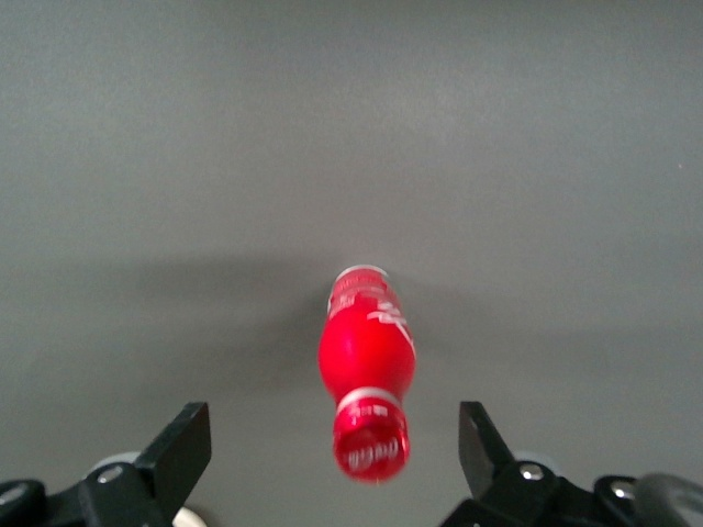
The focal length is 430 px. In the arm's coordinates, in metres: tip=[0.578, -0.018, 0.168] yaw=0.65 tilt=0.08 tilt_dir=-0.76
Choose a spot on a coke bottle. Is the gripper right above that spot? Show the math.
Coke bottle: at (366, 371)
Spot straight below the gripper: (332, 386)
Offset right in the image ~ 0.013 m
Offset up in the image ~ 0.006 m
Image right, in the arm's axes = (cos(yaw), sin(yaw)) = (cos(0.65), sin(0.65)) = (0.796, 0.605)
Image up, in the arm's axes = (-sin(yaw), cos(yaw)) = (-0.605, 0.796)
Move = offset right * image right + offset up * image up = 0.013 * (0.796, 0.605) + 0.006 * (-0.605, 0.796) = (0.007, 0.013) m
Goal = tip + move = (0.578, -0.018) + (0.007, 0.013) = (0.585, -0.005) m
Length of the move = sqrt(0.007**2 + 0.013**2) = 0.015 m
Lined up (within 0.02 m)? 0.015 < 0.02, so yes
